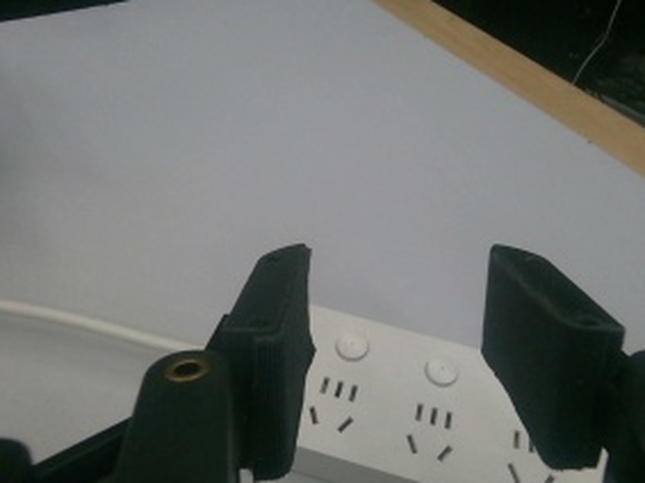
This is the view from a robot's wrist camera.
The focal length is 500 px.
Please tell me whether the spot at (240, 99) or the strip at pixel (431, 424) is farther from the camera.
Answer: the spot at (240, 99)
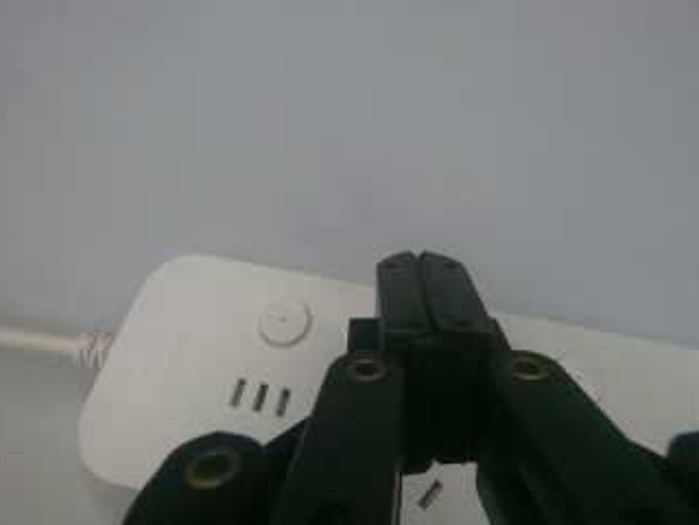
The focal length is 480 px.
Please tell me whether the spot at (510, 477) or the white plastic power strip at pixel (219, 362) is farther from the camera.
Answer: the white plastic power strip at pixel (219, 362)
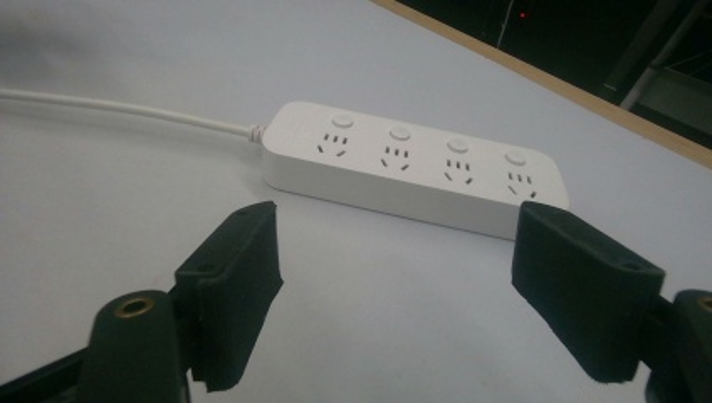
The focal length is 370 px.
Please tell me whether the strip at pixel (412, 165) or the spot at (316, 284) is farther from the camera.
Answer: the strip at pixel (412, 165)
